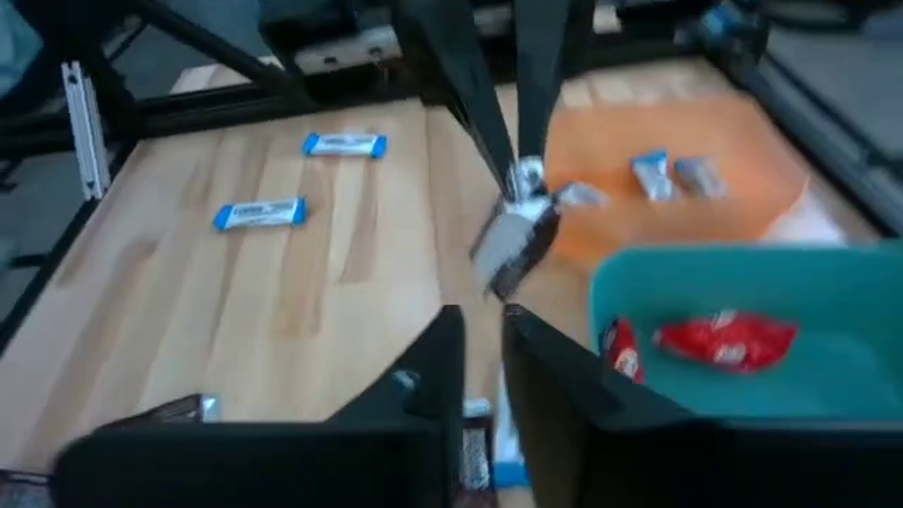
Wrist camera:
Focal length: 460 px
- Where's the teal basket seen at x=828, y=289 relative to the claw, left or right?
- In this image, the teal basket seen at x=828, y=289 sits on the gripper's right.
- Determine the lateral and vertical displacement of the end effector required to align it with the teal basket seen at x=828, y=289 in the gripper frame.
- To center the teal basket seen at x=828, y=289 on the tool axis, the gripper moves 22.5 cm to the right and 6.6 cm down.
